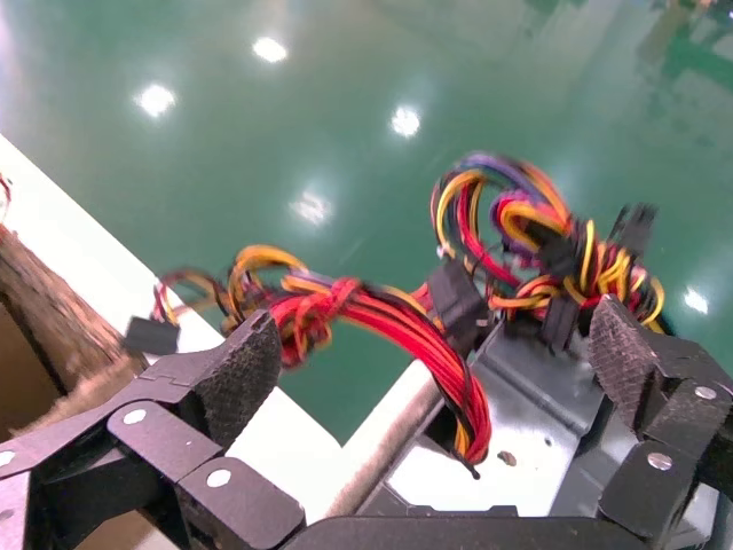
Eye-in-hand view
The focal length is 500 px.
<question>Compute the depth of the power supply at (x=530, y=431) in camera coordinates. In centimeters, please. Digits only.</question>
<answer>23</answer>
<question>The point at (x=369, y=116) — depth? In centimeters, please. Digits only.</question>
<answer>191</answer>
<question>Let me know the depth of the point at (x=246, y=143). In centimeters, please. Digits only.</question>
<answer>169</answer>
<question>How far does the point at (x=85, y=63) lie from the point of view of this shot? In centimeters, please. Digits only.</question>
<answer>177</answer>
<question>So how far away from us is the point at (x=375, y=160) in this picture? In centimeters, please. Digits only.</question>
<answer>176</answer>
<question>How far is the power supply at (x=530, y=431) located from the point at (x=246, y=143)? In centimeters, please. Digits only.</question>
<answer>161</answer>
<question>quick q: the point at (x=138, y=124) under 90 cm from the cam? (yes/no)</question>
<answer>No</answer>
